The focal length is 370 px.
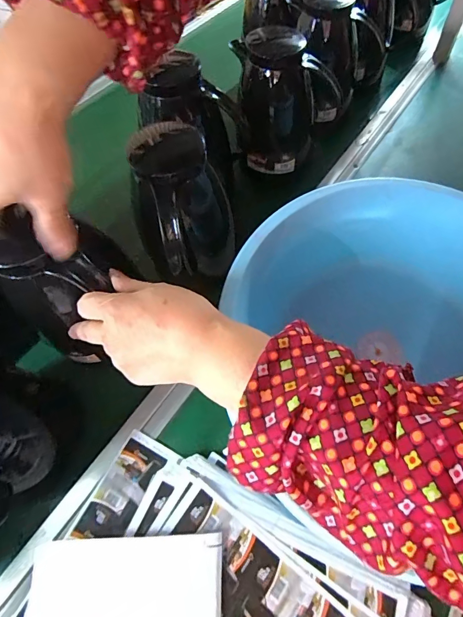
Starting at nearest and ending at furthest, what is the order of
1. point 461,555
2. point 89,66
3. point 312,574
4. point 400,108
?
point 461,555, point 89,66, point 312,574, point 400,108

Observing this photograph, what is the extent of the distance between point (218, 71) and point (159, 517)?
2.430ft

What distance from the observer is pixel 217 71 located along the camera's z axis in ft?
2.246

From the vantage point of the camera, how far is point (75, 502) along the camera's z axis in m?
0.438

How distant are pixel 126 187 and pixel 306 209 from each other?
35.9 centimetres

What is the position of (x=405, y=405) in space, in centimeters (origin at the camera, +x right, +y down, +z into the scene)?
(9.9, 5.1, 20.7)

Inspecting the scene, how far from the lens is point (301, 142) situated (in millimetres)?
561

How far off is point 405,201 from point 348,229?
0.254 feet

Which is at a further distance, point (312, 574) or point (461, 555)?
point (312, 574)

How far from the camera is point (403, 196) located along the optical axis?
0.414m

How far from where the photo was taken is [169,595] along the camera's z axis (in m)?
0.381

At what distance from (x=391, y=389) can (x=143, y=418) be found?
318 millimetres

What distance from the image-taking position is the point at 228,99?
48.0 centimetres

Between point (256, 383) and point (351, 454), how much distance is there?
6.7 centimetres

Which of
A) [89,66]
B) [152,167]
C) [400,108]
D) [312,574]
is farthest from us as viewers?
[400,108]

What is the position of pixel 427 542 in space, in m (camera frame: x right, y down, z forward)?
(0.103, 0.117, 0.200)

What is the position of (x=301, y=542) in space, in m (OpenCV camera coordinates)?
(0.071, 0.214, 0.382)

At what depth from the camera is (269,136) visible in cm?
54.0

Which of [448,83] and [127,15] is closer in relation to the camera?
[127,15]

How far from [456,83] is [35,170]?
0.831 meters

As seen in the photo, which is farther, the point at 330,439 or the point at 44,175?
the point at 44,175

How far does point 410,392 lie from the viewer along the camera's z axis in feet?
0.699

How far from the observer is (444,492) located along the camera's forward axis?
0.604 ft
